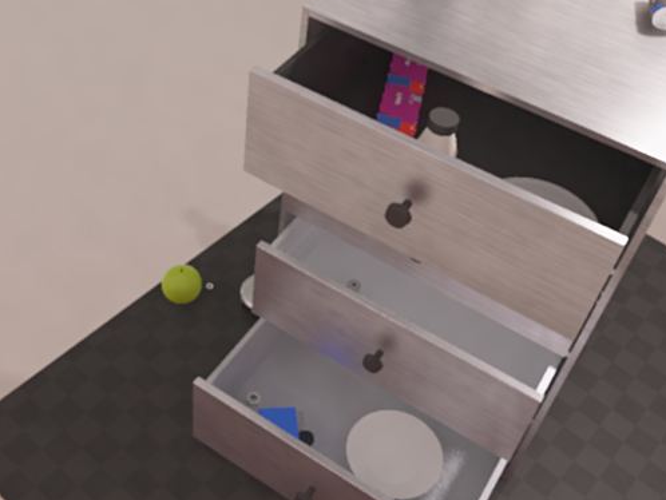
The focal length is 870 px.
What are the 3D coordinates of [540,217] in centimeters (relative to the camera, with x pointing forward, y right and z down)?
(81.7, 19.1, -3.1)

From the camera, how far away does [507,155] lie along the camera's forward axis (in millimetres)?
1073

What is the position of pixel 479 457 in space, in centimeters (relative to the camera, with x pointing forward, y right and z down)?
(133.2, 21.7, 30.9)

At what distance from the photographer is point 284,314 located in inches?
48.16

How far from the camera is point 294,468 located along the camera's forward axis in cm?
118.1

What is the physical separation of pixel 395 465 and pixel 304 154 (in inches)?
22.43

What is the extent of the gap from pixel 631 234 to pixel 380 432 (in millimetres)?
509

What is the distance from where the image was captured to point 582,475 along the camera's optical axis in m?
1.35

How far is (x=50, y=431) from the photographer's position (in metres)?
1.28

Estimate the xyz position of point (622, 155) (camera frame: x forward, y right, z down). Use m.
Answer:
(1.098, 0.356, -0.117)

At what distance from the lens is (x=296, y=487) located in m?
1.21

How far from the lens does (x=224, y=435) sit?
1237mm

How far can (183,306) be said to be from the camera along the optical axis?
1.46 metres

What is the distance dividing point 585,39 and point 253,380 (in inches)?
28.05

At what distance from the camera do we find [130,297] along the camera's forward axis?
246.5 centimetres

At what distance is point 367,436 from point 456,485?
14.5 cm

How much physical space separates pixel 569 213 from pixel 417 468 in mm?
614
